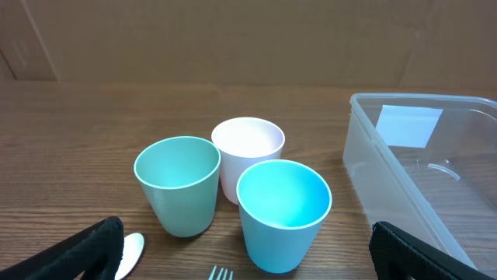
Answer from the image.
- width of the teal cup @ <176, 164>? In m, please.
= 0.066
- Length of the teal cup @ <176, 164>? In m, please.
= 0.099
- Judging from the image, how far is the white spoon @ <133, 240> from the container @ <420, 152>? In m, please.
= 0.393
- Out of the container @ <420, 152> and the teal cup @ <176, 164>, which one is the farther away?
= container
